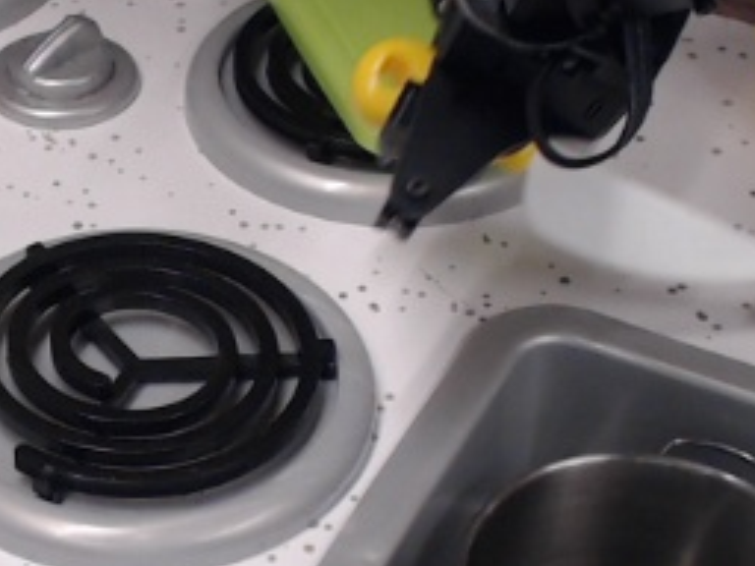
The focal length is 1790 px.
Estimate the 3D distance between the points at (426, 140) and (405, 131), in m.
0.016
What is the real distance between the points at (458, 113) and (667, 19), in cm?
5.9
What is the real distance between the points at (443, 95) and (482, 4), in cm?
4.6
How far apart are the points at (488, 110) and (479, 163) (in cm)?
1.4
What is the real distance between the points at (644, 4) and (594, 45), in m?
0.025
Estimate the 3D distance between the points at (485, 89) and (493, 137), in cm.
1.2
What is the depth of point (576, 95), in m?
0.427
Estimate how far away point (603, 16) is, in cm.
38.0
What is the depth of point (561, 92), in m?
0.429
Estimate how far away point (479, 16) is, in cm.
40.2
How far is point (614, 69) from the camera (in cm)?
40.4
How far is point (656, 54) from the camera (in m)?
0.403
